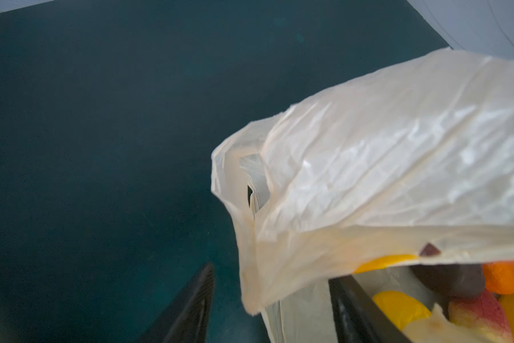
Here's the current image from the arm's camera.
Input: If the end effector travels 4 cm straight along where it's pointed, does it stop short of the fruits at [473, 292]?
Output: yep
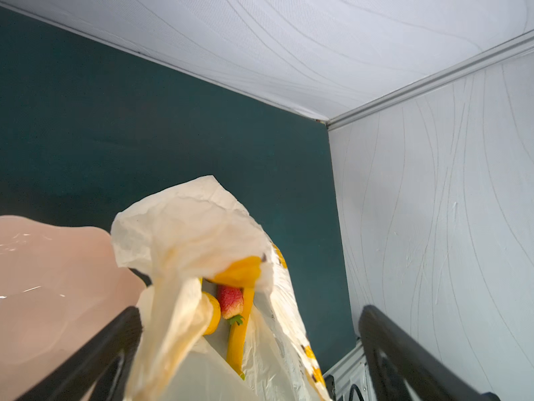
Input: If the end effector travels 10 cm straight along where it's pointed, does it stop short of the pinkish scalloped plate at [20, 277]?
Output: yep
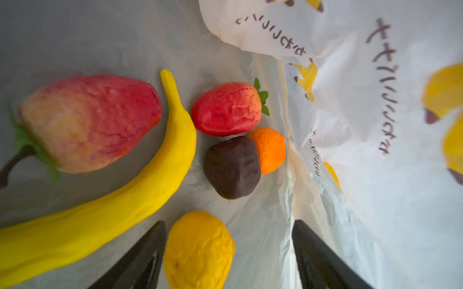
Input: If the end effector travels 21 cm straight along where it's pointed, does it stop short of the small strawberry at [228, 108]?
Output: nope
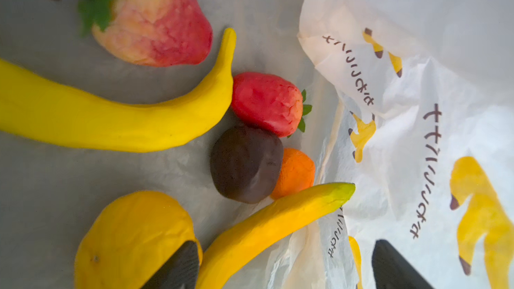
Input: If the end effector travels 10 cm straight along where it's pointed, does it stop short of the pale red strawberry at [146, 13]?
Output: nope
